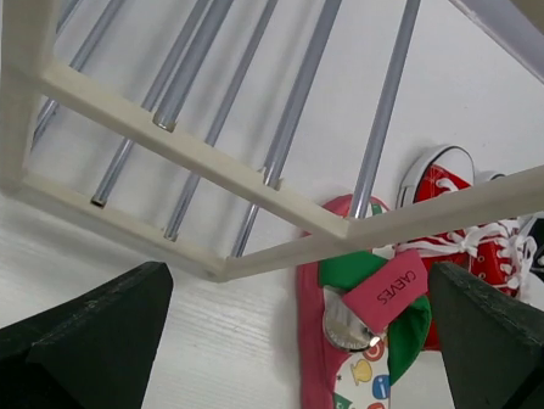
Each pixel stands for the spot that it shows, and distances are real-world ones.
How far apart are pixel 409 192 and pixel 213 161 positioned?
344 mm

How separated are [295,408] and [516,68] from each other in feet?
1.97

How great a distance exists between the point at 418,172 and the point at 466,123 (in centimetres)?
15.0

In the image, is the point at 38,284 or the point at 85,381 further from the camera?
the point at 38,284

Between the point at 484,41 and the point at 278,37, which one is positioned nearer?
the point at 278,37

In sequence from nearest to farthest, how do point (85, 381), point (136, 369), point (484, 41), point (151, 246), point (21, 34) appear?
point (85, 381) < point (136, 369) < point (21, 34) < point (151, 246) < point (484, 41)

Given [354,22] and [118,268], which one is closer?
[118,268]

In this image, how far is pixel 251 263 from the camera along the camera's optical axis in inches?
13.75

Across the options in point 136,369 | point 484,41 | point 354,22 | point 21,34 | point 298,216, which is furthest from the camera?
point 484,41

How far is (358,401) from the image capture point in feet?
1.34

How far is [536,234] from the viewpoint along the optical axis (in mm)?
600

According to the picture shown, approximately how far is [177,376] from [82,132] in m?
0.20

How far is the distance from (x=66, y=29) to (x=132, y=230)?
16.8 centimetres

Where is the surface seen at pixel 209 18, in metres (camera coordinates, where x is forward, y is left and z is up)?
(0.231, 0.029, 0.088)

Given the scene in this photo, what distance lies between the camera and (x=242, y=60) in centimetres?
46.5

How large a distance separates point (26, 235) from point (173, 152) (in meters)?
0.18

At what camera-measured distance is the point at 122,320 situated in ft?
0.39

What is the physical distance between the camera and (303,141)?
481 mm

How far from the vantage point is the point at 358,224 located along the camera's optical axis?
9.53 inches

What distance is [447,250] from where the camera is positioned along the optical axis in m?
0.47

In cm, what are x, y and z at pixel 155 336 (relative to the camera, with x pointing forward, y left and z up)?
(14.2, 3.4, -3.9)

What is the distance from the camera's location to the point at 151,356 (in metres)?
0.14

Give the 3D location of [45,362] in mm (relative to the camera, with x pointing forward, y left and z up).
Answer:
(86, 39, -28)
